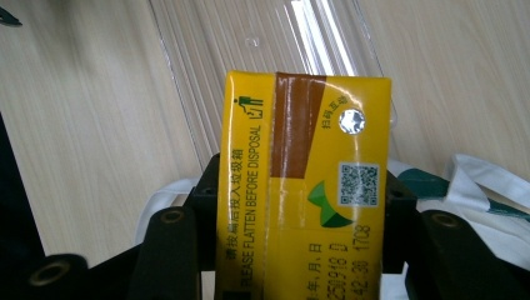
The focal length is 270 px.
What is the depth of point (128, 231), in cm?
26.1
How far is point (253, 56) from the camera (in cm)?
27.9
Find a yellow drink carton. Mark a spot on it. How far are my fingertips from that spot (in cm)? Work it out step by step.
Where the fingertips would meet: at (285, 170), depth ≈ 11.2 cm
Yellow drink carton: at (306, 188), depth ≈ 6.9 cm
Ahead = object depth − fingertip depth = 6.9 − 11.2 = -4.3 cm
Right of the fingertips ≈ 0.2 cm
Down from the fingertips ≈ 0.1 cm
Distance = √(ahead² + right² + down²) = √((-4.3)² + 0.2² + 0.1²) = 4.3 cm
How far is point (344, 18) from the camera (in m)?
0.29
